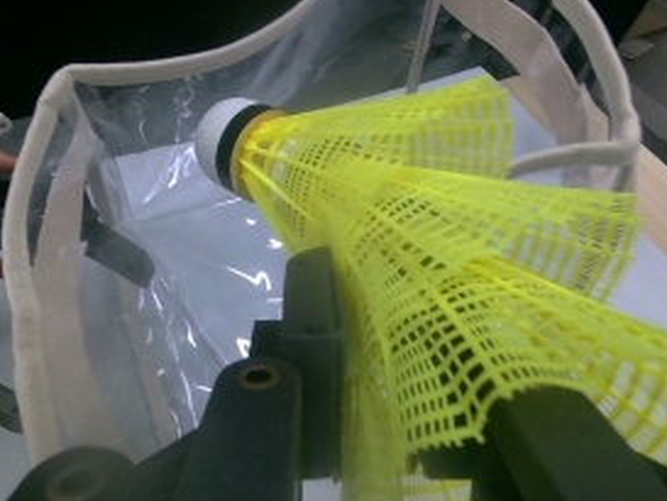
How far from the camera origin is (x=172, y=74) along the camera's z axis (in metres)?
0.217

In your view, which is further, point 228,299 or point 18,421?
point 228,299

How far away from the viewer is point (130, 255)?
28.4cm

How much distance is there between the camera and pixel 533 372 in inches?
2.71

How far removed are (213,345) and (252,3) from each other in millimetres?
618

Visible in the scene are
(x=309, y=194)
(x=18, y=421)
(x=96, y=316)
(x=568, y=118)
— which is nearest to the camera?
(x=309, y=194)

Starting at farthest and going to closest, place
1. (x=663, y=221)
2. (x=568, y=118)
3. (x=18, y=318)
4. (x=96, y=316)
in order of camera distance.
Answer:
(x=663, y=221) → (x=96, y=316) → (x=568, y=118) → (x=18, y=318)

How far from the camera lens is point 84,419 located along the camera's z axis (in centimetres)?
21.6

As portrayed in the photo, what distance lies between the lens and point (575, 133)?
24.5 cm

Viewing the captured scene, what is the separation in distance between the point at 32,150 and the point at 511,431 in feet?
0.655

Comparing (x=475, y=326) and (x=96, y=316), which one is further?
(x=96, y=316)

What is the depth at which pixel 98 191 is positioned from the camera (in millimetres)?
282

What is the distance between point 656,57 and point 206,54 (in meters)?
2.044

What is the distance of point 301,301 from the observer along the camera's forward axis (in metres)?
0.085

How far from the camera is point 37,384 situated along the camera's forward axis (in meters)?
0.177

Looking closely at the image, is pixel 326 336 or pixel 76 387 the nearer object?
pixel 326 336

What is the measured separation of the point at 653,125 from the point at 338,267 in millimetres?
1833

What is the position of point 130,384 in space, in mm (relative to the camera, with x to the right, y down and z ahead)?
(-125, 83, 321)

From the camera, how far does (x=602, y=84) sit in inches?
8.17

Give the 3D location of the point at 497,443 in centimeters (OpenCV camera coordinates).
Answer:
(1.9, 2.3, 6.3)

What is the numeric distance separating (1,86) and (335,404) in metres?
0.793

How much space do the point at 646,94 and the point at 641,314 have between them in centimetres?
163.5

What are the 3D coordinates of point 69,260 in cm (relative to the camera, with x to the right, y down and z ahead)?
(-11.8, 0.4, 23.2)
